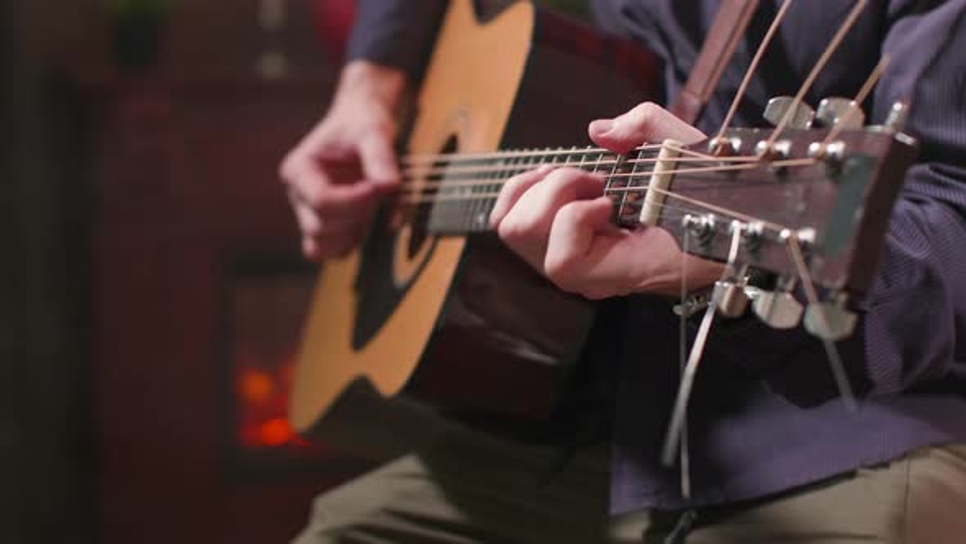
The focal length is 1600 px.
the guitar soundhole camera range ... 132.7 cm
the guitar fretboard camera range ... 116.7 cm
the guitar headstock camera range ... 84.8 cm
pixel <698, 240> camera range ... 89.2 cm
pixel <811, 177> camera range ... 83.8 cm
